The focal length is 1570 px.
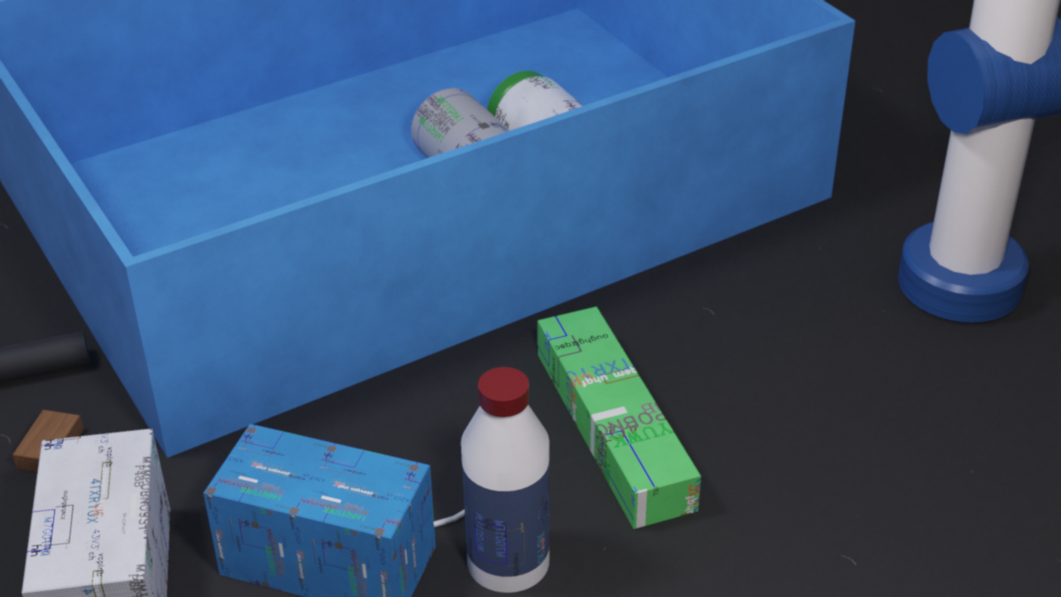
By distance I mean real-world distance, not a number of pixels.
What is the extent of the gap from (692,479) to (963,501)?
0.19 m

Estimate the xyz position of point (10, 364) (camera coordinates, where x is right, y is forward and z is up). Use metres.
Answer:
(-0.383, 1.153, -0.048)

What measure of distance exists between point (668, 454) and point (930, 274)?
28.9 cm

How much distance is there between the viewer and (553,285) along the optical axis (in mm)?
1218

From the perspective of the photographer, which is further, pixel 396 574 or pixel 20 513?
pixel 20 513

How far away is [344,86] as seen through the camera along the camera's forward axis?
4.872ft

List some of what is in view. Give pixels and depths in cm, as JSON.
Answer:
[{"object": "box", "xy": [98, 519], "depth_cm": 95.4}]

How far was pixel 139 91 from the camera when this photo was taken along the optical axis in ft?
4.54

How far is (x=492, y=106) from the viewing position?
1366 millimetres

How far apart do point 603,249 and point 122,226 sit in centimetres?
40.9

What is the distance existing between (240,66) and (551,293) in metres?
0.40

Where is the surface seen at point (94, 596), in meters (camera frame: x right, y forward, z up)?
(-0.256, 0.921, -0.175)

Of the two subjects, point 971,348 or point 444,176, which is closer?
point 444,176

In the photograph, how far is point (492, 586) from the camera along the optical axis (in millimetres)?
1005

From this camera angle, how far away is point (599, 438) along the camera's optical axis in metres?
1.08

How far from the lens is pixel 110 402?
1149 millimetres

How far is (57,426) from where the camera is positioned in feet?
3.64
